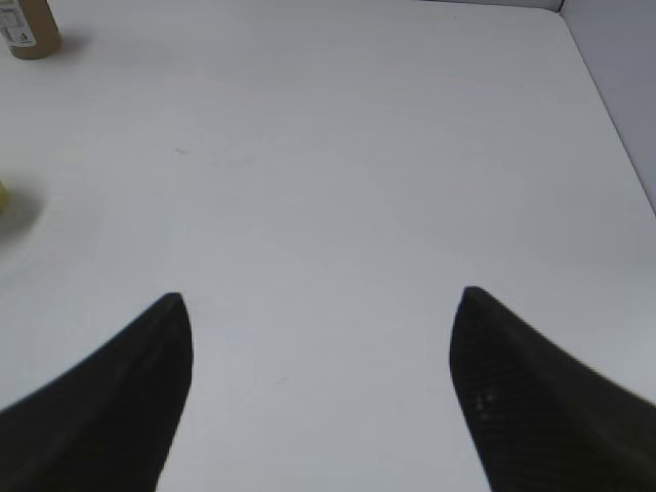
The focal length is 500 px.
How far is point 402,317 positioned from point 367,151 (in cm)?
16.6

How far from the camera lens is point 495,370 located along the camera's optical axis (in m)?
0.099

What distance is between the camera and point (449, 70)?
0.529m

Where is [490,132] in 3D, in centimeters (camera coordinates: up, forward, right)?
(8.8, 47.2, 15.0)

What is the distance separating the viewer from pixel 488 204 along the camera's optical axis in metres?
0.417

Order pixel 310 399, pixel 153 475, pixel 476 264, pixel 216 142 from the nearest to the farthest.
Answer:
pixel 153 475 → pixel 310 399 → pixel 476 264 → pixel 216 142

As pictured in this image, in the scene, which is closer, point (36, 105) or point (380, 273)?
point (380, 273)

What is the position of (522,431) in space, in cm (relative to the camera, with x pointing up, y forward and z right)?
(-3.6, 8.9, 3.4)

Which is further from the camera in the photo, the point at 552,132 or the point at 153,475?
the point at 552,132

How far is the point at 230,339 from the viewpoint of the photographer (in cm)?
33.4

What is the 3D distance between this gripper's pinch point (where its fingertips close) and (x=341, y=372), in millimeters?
214

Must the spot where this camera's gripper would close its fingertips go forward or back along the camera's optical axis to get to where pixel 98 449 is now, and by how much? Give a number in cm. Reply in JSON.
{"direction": "back", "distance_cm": 5.1}

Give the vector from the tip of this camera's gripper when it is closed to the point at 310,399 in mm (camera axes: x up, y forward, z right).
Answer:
(-81, 191, -11)

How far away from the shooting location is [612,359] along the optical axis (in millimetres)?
338

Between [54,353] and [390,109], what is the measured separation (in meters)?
0.345

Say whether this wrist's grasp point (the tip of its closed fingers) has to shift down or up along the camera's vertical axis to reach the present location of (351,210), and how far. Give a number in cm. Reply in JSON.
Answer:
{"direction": "up", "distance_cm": 3.9}

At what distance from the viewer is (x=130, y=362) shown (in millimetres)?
85

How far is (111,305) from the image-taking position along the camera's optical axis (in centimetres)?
34.6

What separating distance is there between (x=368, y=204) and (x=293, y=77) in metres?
0.180

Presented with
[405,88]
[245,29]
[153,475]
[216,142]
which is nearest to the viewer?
[153,475]

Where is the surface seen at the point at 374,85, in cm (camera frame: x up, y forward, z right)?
(14.3, 50.9, 4.5)

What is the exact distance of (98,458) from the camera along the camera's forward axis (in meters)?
0.070

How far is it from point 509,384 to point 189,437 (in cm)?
25.1

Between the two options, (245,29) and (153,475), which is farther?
(245,29)

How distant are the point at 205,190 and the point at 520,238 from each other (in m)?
0.255

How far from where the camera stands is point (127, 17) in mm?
561

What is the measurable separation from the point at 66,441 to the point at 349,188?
36.6 centimetres
